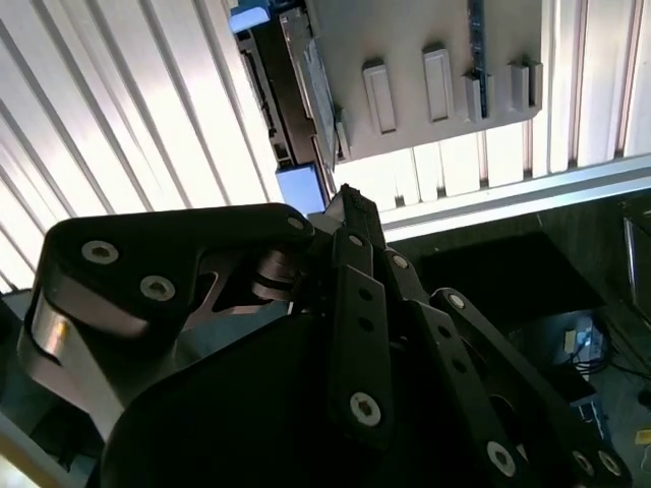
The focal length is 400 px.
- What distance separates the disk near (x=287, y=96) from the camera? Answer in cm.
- 18.8 cm
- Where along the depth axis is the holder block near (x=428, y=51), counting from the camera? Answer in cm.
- 30.6 cm
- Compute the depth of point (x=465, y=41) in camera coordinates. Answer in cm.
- 30.4 cm
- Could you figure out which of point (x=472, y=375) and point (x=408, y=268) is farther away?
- Point (x=408, y=268)
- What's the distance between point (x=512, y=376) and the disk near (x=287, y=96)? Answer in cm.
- 14.9 cm
